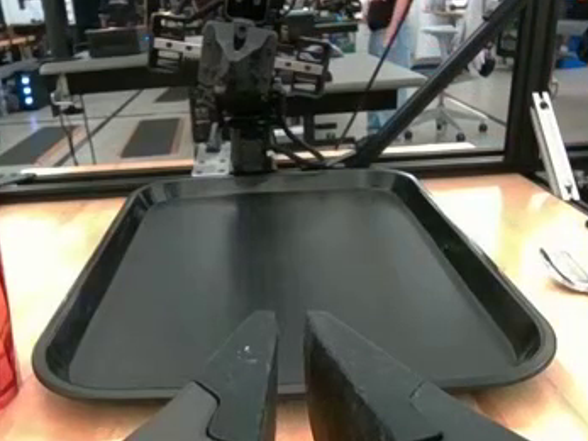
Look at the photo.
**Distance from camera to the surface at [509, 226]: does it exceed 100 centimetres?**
no

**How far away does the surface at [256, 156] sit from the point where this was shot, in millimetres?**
753 millimetres

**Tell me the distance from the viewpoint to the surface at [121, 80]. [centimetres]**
113.6 centimetres

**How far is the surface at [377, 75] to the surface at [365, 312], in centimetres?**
88.7 centimetres

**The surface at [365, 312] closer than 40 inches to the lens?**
yes

